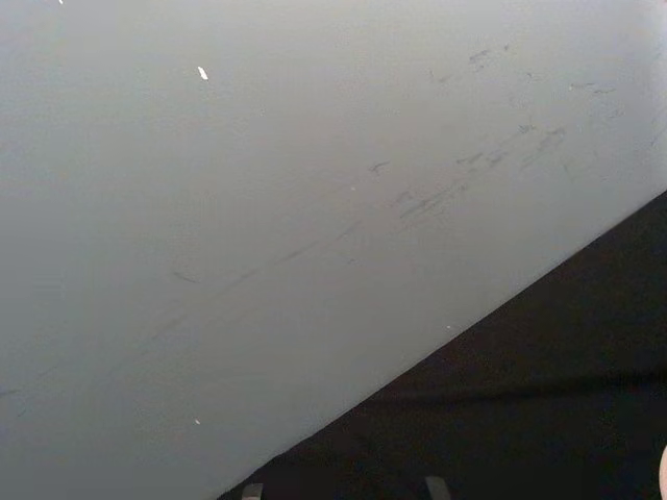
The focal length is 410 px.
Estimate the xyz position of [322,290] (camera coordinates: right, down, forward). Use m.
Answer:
(-0.008, 0.031, 0.273)

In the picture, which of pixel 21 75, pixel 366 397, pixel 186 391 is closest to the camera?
pixel 21 75

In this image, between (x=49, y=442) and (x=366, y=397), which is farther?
(x=366, y=397)

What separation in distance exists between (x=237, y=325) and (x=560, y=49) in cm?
31.8

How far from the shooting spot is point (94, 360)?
23.2 cm

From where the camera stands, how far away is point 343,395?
11.41 inches

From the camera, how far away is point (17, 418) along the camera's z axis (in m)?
0.222

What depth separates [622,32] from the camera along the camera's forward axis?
33.7 centimetres

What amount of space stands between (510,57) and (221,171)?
22.6cm

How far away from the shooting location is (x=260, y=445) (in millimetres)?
274

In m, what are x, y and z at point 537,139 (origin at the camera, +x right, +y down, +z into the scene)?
(0.159, -0.082, 0.320)

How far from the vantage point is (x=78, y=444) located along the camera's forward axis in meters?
0.235

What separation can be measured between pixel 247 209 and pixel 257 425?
0.471 ft

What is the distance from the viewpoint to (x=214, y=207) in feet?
0.789

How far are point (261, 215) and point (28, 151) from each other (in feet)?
0.401

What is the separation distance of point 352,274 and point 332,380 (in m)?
0.076

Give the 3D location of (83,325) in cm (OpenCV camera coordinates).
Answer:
(-14.0, 4.6, 22.7)

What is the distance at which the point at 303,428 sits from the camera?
28.3 centimetres

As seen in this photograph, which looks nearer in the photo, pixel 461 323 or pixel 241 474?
pixel 241 474

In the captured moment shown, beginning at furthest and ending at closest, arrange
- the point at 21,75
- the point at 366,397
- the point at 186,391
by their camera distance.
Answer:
the point at 366,397 > the point at 186,391 > the point at 21,75

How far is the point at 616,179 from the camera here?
13.91 inches

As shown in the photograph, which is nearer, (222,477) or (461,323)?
(222,477)

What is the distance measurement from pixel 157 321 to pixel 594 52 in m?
0.385
